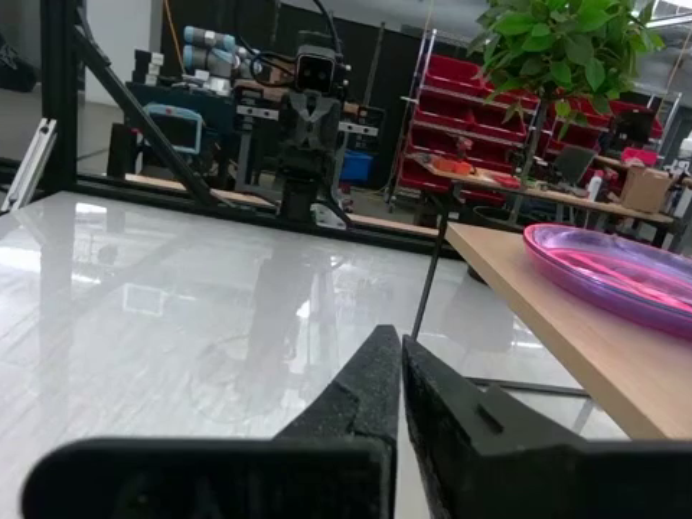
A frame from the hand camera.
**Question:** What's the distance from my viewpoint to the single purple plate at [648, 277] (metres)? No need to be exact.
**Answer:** 0.32

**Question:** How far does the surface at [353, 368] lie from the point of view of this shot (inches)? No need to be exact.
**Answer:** 3

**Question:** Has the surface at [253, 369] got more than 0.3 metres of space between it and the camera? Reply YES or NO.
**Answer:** YES

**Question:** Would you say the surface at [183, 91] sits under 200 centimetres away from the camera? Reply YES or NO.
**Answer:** NO

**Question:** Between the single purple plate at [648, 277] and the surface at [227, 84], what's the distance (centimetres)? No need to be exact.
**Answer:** 250

